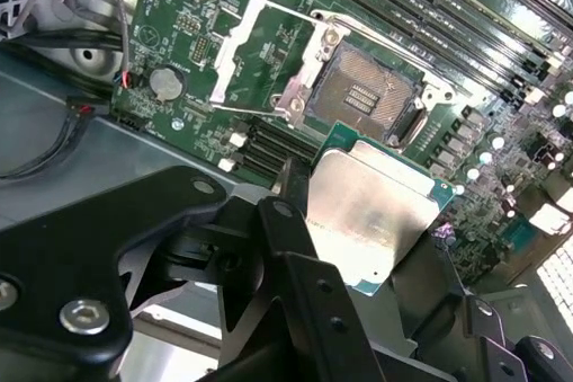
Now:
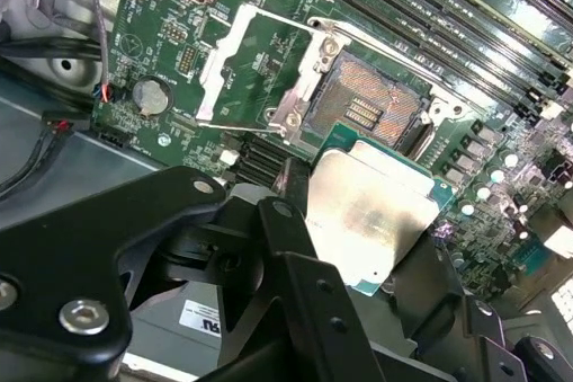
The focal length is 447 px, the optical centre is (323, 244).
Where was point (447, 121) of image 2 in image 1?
[438, 106]
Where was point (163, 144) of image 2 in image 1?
[177, 128]
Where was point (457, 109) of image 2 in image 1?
[448, 95]
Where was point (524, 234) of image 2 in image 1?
[511, 213]
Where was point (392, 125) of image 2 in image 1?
[388, 110]
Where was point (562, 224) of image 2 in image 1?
[545, 203]
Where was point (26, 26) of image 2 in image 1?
[51, 19]
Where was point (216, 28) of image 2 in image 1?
[227, 20]
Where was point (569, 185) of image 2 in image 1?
[552, 166]
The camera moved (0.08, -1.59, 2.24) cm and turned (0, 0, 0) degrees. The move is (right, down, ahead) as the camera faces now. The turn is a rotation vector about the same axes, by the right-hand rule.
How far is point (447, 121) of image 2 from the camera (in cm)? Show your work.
Same point in image 1: (438, 106)
Lens distortion: small
Without the rotation = (438, 106) rotated by (0, 0, 0) degrees = (438, 106)
Shift in y = 106 - 121 = -15 px
Pixels from centre = 106 - 244 = -138 px
Depth = (focal length * move down - pixels from centre * move ahead) / shift = (447 * (-1.59) - (-138) * 2.24) / (-15) = (-710.73 - (-309.12)) / (-15) = -401.61 / (-15) = 26.8 cm
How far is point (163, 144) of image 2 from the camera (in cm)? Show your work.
Same point in image 1: (177, 128)
Lens distortion: small
Without the rotation = (177, 128) rotated by (0, 0, 0) degrees = (177, 128)
Shift in y = 128 - 144 = -16 px
Pixels from centre = 128 - 244 = -116 px
Depth = (focal length * move down - pixels from centre * move ahead) / shift = (447 * (-1.59) - (-116) * 2.24) / (-16) = (-710.73 - (-259.84)) / (-16) = -450.89 / (-16) = 28.2 cm
